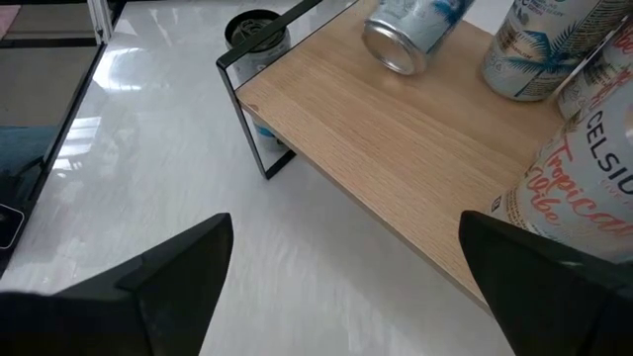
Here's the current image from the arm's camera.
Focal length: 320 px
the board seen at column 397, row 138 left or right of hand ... right
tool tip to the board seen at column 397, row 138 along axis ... 13.1 cm
